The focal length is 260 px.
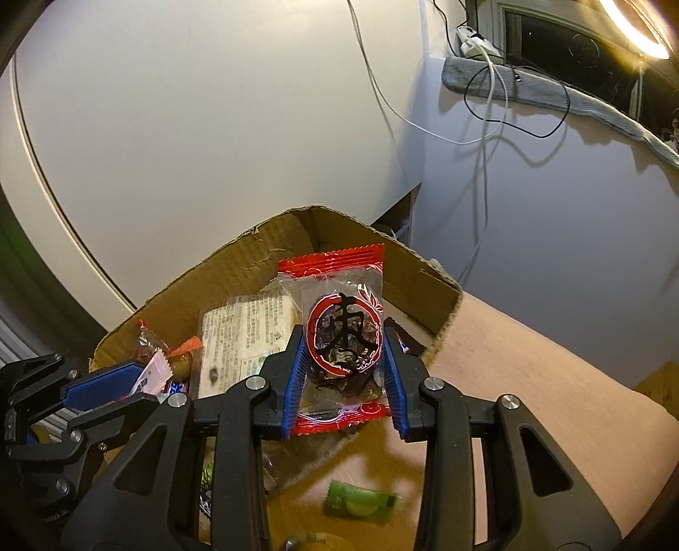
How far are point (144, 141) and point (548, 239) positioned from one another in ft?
2.264

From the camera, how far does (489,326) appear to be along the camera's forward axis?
0.191 meters

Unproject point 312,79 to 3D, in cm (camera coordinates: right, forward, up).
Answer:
(-3.4, 26.0, 23.1)

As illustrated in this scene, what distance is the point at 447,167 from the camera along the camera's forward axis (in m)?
0.537

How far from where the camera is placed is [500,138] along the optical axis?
0.405m

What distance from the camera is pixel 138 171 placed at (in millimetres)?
167

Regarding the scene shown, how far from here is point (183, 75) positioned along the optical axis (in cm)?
15.3

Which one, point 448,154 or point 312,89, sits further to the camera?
point 448,154

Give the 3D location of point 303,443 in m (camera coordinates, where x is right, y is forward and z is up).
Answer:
(-0.025, 0.143, -0.117)

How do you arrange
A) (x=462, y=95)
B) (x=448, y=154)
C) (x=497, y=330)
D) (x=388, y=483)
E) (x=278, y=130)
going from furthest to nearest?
(x=448, y=154) → (x=462, y=95) → (x=278, y=130) → (x=497, y=330) → (x=388, y=483)

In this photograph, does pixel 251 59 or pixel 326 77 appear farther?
pixel 326 77

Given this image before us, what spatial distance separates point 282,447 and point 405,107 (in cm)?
53.8

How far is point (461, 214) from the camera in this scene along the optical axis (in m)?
0.584

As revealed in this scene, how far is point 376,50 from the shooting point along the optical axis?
11.75 inches

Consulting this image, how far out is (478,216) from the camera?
55.2cm

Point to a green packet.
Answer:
(361,504)

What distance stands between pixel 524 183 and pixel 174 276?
2.022 feet

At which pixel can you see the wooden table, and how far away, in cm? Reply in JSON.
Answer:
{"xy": [530, 360], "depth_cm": 16.1}

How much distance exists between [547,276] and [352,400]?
0.621m
